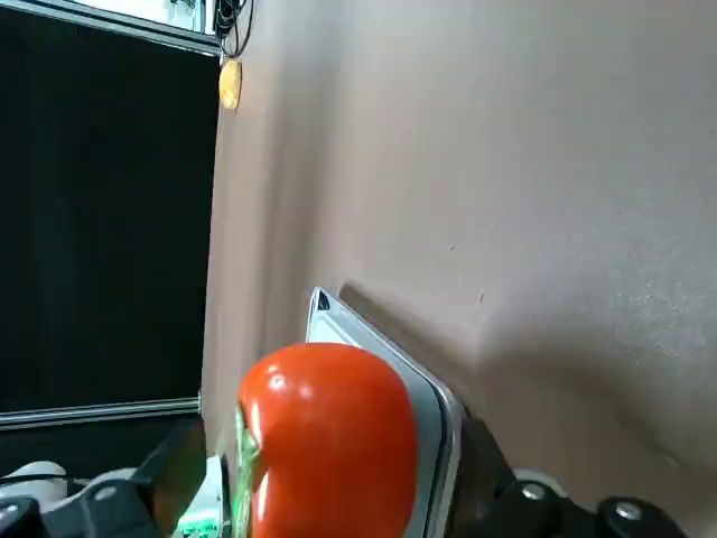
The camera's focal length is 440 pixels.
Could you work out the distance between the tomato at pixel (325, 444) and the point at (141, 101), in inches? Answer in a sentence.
The tomato at pixel (325, 444) and the point at (141, 101) sit about 50.5 in from each other.
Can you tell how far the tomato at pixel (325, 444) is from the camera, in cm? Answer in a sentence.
Measured from the camera, the tomato at pixel (325, 444) is 14.1 cm away.
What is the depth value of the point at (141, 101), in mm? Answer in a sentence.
The range from the camera to the point at (141, 101) is 1164 mm.
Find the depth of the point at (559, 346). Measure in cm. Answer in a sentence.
In camera coordinates, the point at (559, 346) has a depth of 15.7 cm.
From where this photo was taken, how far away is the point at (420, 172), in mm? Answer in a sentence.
The point at (420, 172) lies at roughly 249 mm from the camera.
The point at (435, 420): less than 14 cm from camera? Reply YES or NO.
NO
